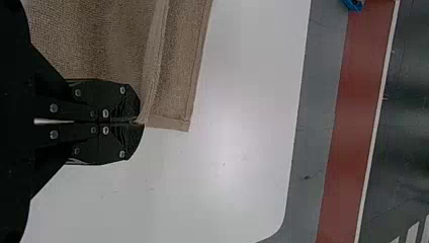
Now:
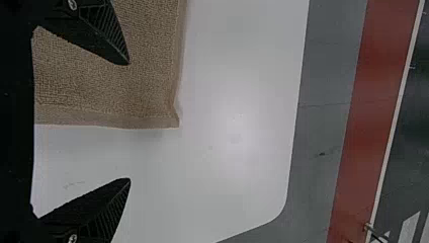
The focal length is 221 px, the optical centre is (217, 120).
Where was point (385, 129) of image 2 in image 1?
[364, 154]
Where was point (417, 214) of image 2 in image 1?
[396, 239]
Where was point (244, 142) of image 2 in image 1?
[249, 159]
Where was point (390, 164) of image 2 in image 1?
[369, 189]
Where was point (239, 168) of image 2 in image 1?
[244, 183]
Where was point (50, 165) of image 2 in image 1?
[88, 172]
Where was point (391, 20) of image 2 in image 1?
[365, 56]
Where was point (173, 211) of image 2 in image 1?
[186, 220]
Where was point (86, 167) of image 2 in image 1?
[117, 176]
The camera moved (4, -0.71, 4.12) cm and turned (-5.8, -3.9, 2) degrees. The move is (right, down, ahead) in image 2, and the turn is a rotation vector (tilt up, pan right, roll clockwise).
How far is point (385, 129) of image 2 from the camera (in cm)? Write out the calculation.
In image 1: (364, 154)
Lens distortion: small
With the camera's turn undone = (364, 154) rotated by (5.8, 3.9, -2) degrees = (386, 127)
Disparity in y = 127 - 129 = -2 px, too small to triangulate
Depth by eye ≈ 229.7 cm
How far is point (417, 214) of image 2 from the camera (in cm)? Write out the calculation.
In image 1: (396, 239)
Lens distortion: small
With the camera's turn undone = (396, 239) rotated by (5.8, 3.9, -2) degrees = (417, 211)
Disparity in y = 211 - 214 = -3 px, too small to triangulate
Depth by eye ≈ 341.4 cm
